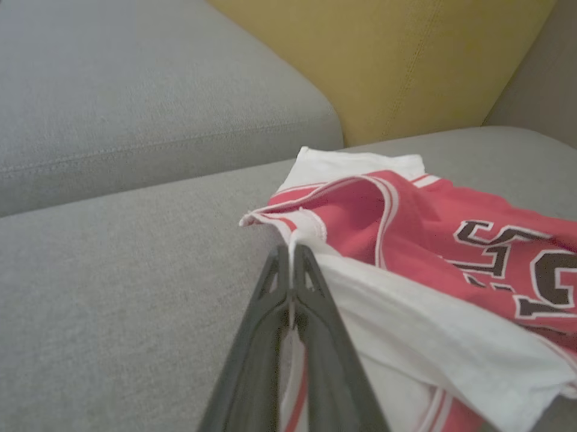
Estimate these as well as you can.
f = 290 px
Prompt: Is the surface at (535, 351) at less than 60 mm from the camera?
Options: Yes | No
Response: No

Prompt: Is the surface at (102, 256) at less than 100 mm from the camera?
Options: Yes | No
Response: No

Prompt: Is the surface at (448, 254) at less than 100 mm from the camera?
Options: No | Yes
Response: No

